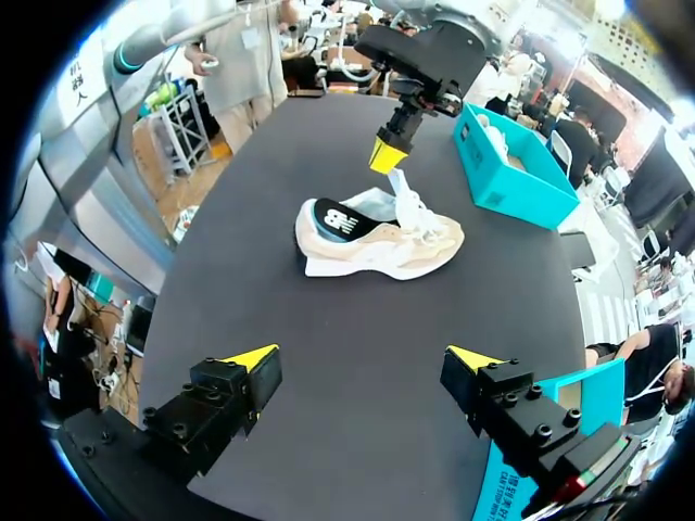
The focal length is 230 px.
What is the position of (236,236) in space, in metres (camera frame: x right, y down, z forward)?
(-0.248, -0.060, 0.393)

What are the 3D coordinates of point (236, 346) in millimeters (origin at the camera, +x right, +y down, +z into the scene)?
(-200, 125, 303)

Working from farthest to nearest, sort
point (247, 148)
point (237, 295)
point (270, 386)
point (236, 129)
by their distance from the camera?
1. point (236, 129)
2. point (247, 148)
3. point (237, 295)
4. point (270, 386)

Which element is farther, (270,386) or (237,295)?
(237,295)

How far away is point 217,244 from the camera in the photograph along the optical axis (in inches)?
14.95

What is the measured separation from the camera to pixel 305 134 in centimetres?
56.9

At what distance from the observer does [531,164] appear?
582mm

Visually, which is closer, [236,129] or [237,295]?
[237,295]

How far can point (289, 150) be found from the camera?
52.6cm

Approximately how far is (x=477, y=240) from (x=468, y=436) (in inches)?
15.17

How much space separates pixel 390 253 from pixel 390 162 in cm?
14.8

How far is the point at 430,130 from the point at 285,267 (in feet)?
2.119

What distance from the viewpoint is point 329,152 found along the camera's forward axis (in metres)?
0.531

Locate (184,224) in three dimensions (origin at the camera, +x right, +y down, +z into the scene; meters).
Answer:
(-0.836, -0.200, 0.810)

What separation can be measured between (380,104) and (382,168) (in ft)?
2.325

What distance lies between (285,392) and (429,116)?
94.8 cm

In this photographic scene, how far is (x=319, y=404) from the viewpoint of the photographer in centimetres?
28.2

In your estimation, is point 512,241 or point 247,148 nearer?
point 512,241

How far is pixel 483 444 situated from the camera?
10.14 inches

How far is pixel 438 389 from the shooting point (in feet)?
1.001

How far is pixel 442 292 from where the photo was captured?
0.381 m

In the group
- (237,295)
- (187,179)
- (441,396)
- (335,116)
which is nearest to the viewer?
(441,396)

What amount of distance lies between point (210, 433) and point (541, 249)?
2.178ft
